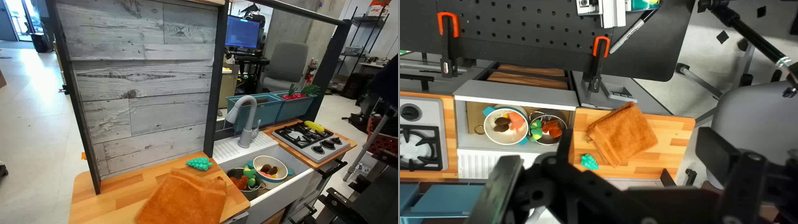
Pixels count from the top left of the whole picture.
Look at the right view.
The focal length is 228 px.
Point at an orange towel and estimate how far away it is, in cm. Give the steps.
Location: (624, 133)
Opposite edges: (598, 151), (646, 118)
Size in pixels = √((646 − 598)² + (151 − 118)²) = 58 px
Actual size ≈ 17.8 cm
Depth = focal length × actual size / size in pixels = 228 × 17.8 / 58 = 70.0 cm
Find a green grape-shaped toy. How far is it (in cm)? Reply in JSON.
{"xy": [589, 162], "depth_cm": 70.1}
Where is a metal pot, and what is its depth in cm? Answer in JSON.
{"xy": [547, 143], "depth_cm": 74.7}
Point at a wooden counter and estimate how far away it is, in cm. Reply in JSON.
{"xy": [670, 130], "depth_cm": 73.6}
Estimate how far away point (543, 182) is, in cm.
10.0
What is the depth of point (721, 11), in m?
0.41
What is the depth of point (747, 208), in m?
0.07
